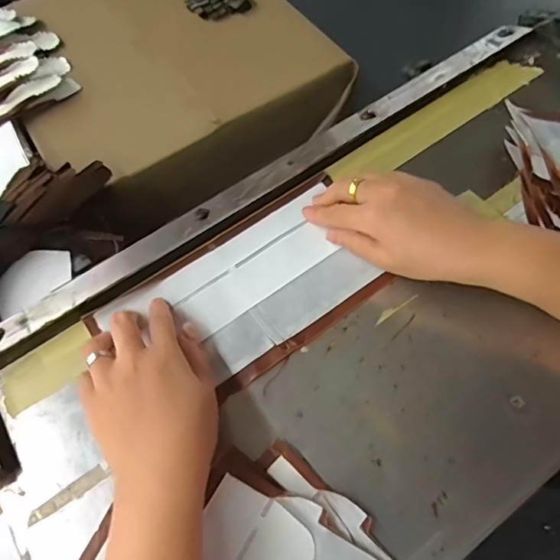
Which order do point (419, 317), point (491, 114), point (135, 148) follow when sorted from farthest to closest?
1. point (135, 148)
2. point (491, 114)
3. point (419, 317)

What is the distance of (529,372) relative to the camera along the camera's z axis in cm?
33.4

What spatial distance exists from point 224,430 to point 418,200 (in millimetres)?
205

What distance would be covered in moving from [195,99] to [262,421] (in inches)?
20.05

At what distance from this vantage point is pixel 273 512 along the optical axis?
29.3 centimetres

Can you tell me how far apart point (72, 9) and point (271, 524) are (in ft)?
2.757

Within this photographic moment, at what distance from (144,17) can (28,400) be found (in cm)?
66.4

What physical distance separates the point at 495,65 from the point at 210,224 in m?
0.324

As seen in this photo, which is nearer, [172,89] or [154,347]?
[154,347]

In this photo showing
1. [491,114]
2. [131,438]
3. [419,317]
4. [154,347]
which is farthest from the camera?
[491,114]

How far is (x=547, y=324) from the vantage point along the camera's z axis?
0.337 metres

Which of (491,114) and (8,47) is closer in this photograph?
(491,114)

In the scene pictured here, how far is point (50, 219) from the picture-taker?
1.795 feet

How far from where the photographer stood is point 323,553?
0.920 feet

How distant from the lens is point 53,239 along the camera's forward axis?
55.1 cm

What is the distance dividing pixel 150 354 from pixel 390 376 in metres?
0.163

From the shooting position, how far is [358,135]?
1.416 ft

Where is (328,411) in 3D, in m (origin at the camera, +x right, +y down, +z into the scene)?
(0.033, 0.089, 0.329)

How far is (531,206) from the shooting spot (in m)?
0.366

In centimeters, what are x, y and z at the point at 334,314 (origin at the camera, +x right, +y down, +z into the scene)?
(4.1, 2.6, 36.3)

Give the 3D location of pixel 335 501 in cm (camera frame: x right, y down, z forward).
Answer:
(3.4, 13.6, 30.0)

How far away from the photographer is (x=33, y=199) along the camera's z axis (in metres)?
0.540

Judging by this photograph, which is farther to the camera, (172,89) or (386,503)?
(172,89)
